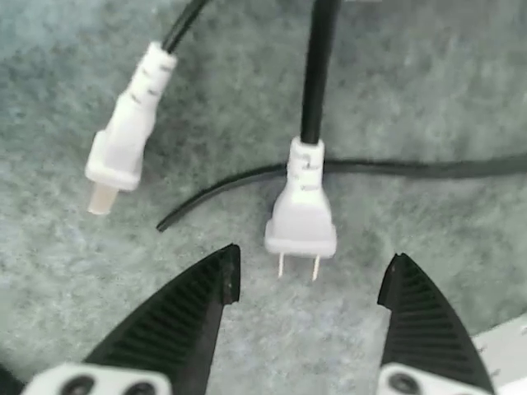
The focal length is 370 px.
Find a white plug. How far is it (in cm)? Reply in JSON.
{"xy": [114, 166], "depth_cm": 10.5}
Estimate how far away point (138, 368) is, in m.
0.08
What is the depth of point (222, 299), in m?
0.12
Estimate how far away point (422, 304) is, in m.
0.10
